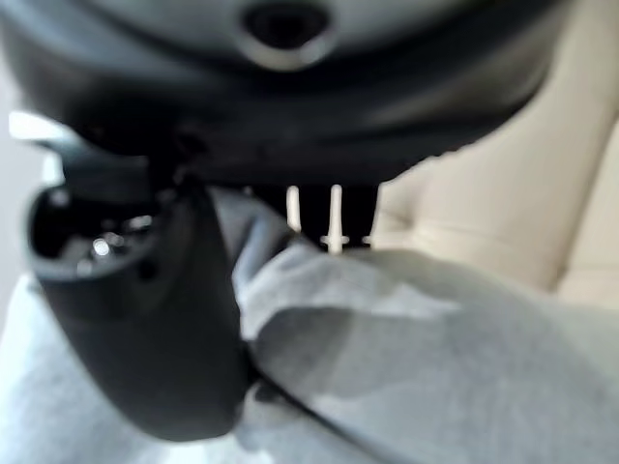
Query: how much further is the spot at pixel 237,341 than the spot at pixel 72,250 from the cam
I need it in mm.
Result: 23mm.
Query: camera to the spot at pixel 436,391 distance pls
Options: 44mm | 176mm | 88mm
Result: 88mm
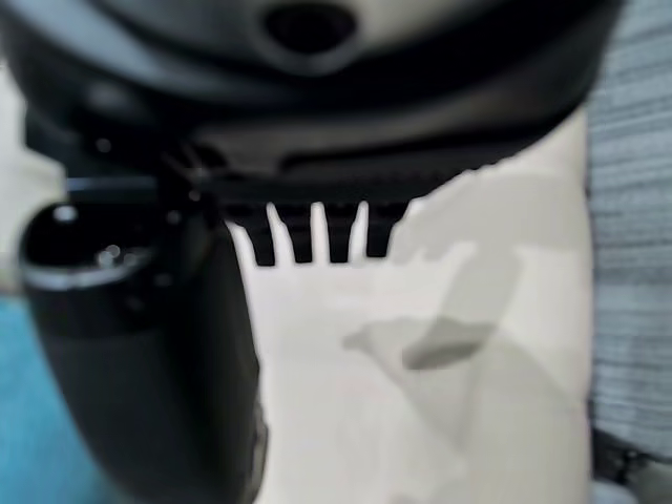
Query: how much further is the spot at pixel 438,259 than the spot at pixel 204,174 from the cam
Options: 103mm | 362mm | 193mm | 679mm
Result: 193mm
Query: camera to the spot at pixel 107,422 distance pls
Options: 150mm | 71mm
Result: 71mm
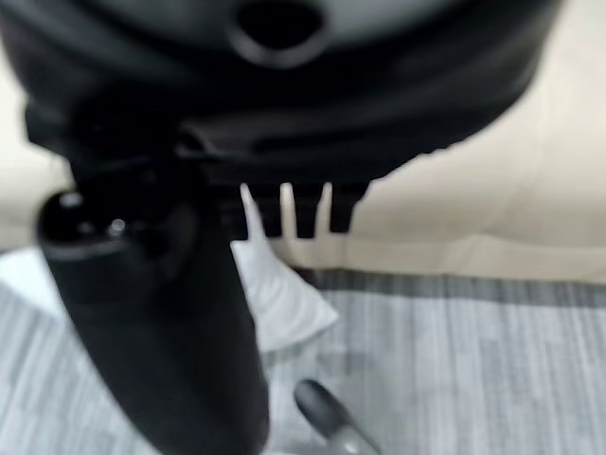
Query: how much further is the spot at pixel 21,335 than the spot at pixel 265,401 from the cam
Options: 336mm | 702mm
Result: 702mm
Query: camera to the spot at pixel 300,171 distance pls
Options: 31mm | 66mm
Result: 66mm
